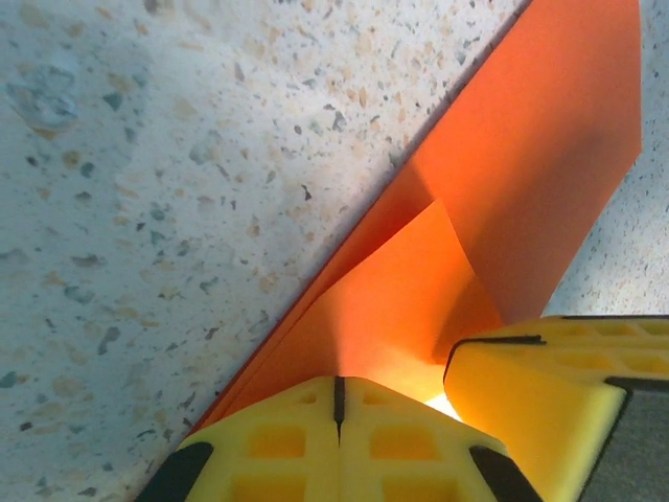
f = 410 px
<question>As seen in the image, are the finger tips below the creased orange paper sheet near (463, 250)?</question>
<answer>Yes.</answer>
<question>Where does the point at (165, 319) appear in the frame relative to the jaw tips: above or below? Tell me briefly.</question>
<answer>In the frame, the point at (165, 319) is above the jaw tips.</answer>
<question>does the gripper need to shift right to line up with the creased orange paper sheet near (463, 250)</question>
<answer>yes</answer>
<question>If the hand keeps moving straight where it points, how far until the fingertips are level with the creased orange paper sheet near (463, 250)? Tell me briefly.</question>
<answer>That'd be 3.4 centimeters.</answer>
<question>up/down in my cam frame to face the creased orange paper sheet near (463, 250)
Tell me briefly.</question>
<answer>Head up to aim at the creased orange paper sheet near (463, 250).</answer>
